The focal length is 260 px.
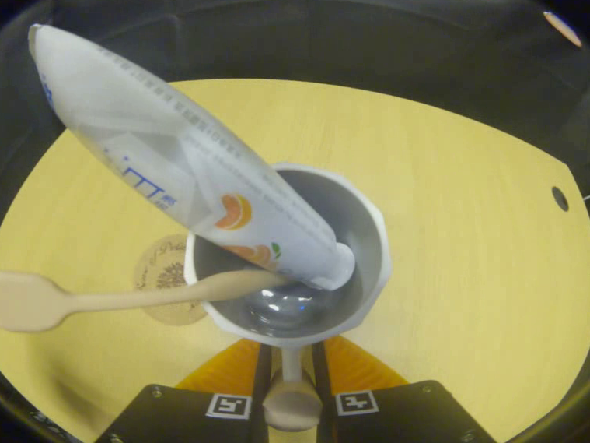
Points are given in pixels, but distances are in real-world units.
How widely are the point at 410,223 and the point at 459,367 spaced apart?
156mm

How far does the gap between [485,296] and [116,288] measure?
331mm

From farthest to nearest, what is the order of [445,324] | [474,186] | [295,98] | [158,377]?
[295,98] → [474,186] → [445,324] → [158,377]

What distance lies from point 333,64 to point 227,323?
1.717ft

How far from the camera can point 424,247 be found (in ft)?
0.647

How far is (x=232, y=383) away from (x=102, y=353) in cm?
16.5

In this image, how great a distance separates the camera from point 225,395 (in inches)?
2.62

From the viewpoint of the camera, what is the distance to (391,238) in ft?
0.662

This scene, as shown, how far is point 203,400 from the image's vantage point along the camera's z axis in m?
0.060

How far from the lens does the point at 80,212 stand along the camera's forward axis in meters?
0.208

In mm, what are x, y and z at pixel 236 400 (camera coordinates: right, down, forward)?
(-20, 70, 64)

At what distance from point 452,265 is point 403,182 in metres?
0.105

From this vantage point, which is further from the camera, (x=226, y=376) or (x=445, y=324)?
(x=445, y=324)

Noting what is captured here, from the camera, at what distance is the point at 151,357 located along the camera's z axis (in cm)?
14.4

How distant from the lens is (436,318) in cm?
16.4

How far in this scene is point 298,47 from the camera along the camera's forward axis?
379 millimetres

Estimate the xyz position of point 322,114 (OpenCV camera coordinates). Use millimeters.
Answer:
(36, -154, 291)

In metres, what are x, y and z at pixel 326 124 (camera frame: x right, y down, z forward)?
(0.038, -0.132, 0.279)

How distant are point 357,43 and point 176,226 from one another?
1.530 feet

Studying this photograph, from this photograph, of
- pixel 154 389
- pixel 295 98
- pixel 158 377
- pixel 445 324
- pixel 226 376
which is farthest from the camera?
pixel 295 98

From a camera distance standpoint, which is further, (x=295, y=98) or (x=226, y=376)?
(x=295, y=98)

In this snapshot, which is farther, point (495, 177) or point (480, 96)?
point (480, 96)

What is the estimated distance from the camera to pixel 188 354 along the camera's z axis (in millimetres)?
149
